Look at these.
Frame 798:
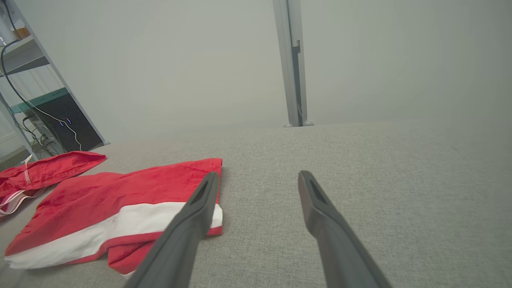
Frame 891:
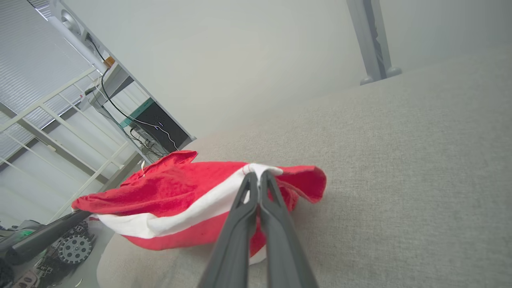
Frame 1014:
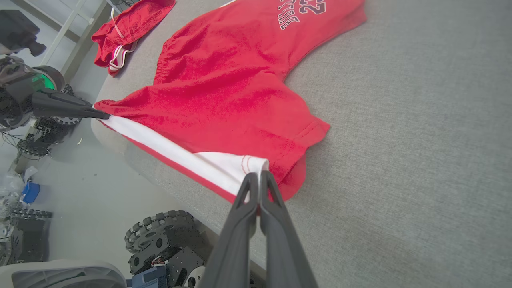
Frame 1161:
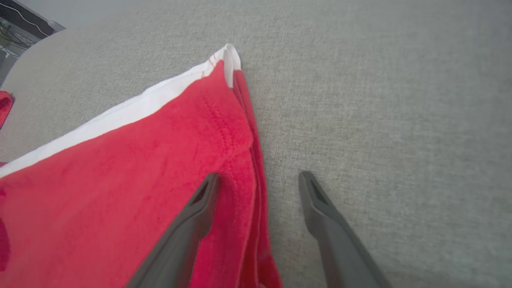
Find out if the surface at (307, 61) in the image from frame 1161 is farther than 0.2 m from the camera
no

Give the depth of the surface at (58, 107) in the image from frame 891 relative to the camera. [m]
2.170 m

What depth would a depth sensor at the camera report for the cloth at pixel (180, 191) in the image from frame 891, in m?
0.231 m

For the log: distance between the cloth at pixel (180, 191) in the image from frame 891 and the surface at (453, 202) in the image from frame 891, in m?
0.261 m

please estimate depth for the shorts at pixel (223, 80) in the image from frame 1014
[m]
0.238 m

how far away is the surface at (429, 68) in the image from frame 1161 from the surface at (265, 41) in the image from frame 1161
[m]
0.121 m

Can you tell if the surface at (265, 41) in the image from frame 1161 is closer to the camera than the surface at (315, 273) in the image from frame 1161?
no

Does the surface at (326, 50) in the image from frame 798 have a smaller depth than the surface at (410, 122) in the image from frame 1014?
no

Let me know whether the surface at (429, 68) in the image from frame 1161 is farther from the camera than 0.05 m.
yes

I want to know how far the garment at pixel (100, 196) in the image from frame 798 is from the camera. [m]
0.238 m

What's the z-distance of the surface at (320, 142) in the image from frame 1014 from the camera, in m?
0.186 m

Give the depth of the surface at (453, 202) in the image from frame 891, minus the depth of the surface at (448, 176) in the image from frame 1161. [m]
0.053 m

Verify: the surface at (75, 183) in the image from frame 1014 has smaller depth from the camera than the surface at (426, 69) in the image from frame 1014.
no

